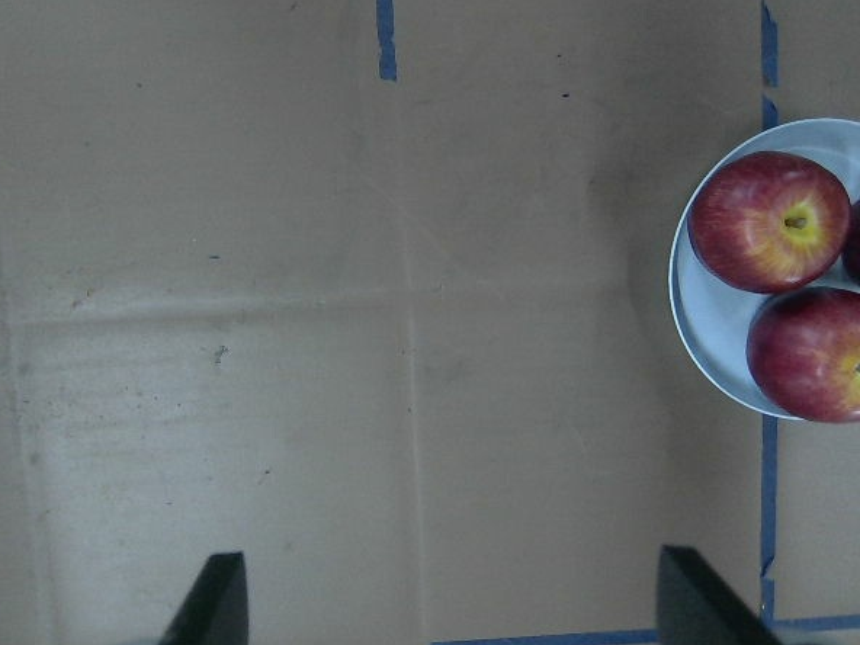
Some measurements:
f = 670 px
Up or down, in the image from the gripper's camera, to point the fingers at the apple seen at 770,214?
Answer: up
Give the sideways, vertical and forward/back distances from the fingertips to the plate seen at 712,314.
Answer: 0.182 metres right, 0.037 metres up and 0.269 metres forward
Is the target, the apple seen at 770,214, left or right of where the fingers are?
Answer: right
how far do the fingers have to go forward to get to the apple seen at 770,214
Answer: 0.206 metres
